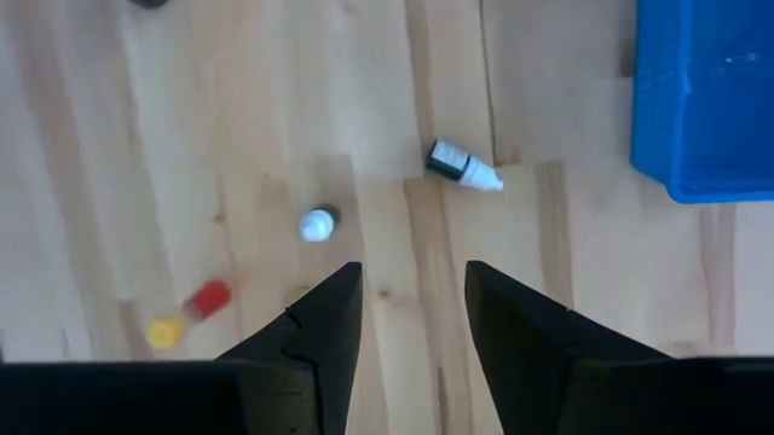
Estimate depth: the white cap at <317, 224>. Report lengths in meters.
0.216 meters.
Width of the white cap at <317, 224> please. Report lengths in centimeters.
1.8 centimeters.
